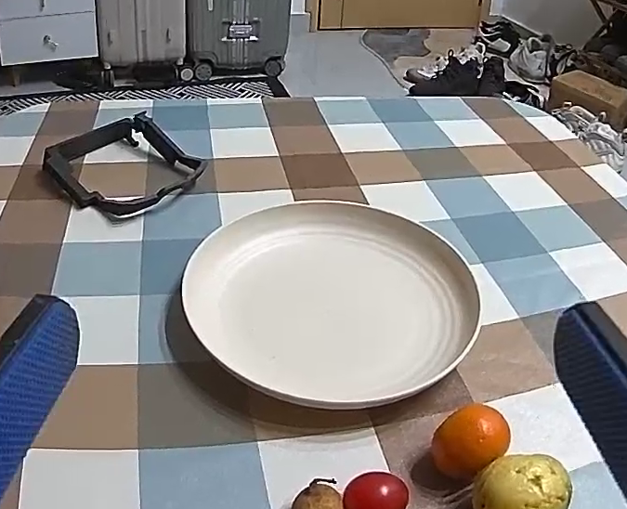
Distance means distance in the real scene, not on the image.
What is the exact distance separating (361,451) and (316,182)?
289mm

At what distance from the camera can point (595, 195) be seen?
54.0cm

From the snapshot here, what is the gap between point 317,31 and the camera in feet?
7.861

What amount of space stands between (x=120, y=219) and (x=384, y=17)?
2320 mm

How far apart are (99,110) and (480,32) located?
209.9 centimetres

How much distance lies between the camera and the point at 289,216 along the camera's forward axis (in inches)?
17.69

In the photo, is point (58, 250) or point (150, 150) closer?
point (58, 250)

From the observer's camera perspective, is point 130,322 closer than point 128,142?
Yes

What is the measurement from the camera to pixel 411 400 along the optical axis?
339mm

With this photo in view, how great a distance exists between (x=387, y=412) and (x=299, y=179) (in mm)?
269

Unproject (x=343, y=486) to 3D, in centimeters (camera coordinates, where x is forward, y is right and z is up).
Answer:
(29.0, 1.6, -12.6)

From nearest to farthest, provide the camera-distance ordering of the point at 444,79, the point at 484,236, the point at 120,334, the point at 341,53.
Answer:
1. the point at 120,334
2. the point at 484,236
3. the point at 444,79
4. the point at 341,53

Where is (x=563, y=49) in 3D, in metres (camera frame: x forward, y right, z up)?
(1.969, 0.983, 0.760)

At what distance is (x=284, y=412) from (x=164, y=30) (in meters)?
1.683

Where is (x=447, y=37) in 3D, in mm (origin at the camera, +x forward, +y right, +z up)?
(2485, 634, 998)

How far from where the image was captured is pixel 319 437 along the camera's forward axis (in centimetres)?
31.6

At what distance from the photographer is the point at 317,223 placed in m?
0.454

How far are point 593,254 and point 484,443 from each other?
263 millimetres

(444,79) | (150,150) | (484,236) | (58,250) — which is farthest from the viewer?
(444,79)

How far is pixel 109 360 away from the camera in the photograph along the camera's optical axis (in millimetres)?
344

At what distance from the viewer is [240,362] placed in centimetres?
34.6

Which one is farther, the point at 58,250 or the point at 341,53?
the point at 341,53

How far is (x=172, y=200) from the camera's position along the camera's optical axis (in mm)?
493
